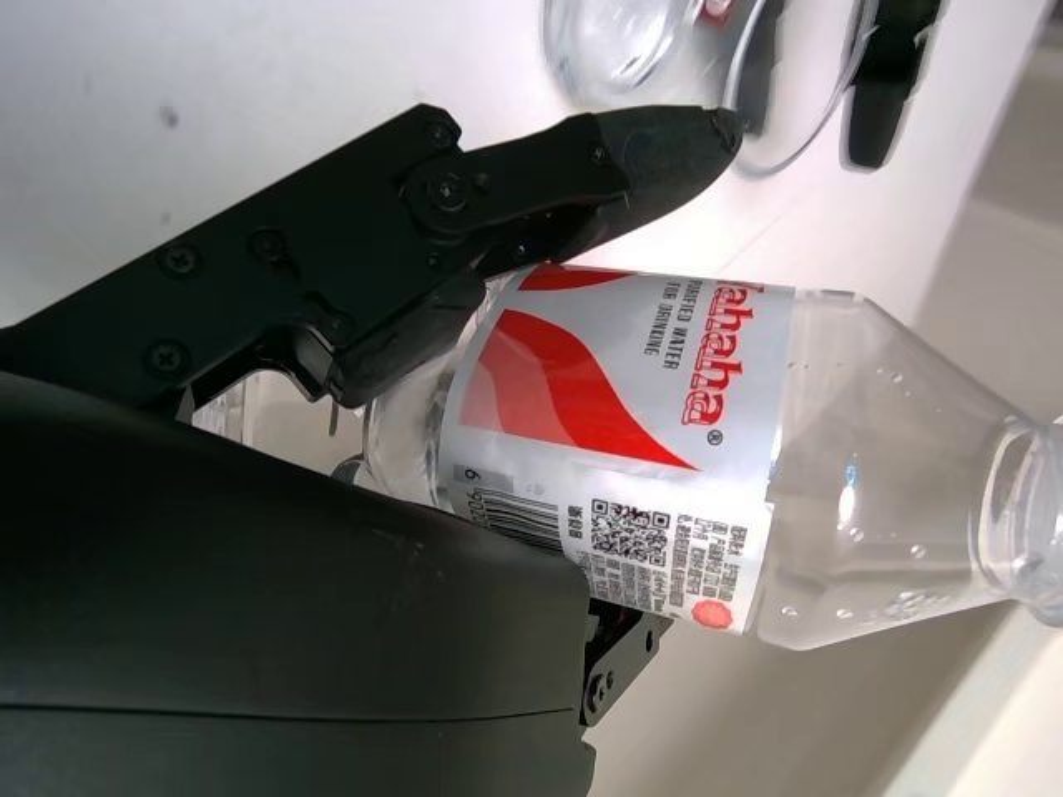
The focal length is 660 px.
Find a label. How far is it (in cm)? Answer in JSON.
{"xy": [610, 419], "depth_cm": 9.1}
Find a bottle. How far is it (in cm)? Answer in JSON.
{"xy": [836, 488], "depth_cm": 8.5}
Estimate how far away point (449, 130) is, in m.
0.085
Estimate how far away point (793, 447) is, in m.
0.086
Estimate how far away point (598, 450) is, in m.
0.091
